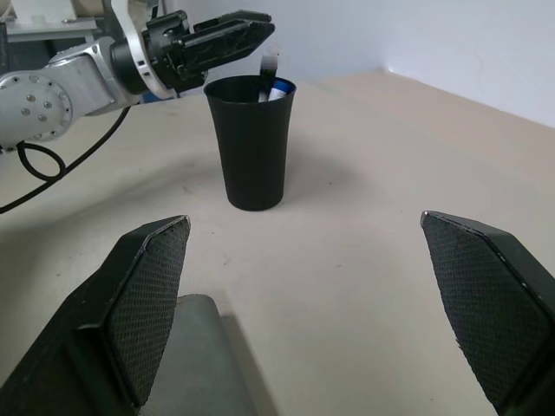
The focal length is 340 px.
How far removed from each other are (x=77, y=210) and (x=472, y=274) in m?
0.37

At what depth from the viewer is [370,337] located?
0.22 metres

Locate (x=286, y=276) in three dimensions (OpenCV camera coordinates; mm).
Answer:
(11, 53, 272)

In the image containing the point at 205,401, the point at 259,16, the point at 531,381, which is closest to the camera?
the point at 531,381

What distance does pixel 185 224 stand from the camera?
0.335ft

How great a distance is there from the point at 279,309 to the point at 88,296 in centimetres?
19.4

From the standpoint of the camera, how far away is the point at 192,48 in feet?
0.92

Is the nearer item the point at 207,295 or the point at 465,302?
the point at 465,302

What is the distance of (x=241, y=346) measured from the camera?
21.8 centimetres

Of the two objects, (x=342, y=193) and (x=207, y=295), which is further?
(x=342, y=193)

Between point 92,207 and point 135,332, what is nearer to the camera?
point 135,332

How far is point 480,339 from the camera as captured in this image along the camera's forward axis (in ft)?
0.24

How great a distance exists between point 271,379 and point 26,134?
0.28 metres

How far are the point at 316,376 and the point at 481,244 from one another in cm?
15.8

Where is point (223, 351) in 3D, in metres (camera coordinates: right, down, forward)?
(-0.029, 0.083, 0.199)

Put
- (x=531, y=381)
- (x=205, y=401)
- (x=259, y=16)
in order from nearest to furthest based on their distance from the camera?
(x=531, y=381), (x=205, y=401), (x=259, y=16)

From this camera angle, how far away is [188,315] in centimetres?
22.2

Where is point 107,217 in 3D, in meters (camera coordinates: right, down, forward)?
(-0.167, 0.008, 0.344)

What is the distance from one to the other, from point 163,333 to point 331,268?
0.686ft

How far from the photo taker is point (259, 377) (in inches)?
7.83

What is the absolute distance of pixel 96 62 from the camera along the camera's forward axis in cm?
29.2

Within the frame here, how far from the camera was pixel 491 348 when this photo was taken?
0.07m

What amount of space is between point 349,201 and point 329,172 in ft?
0.21
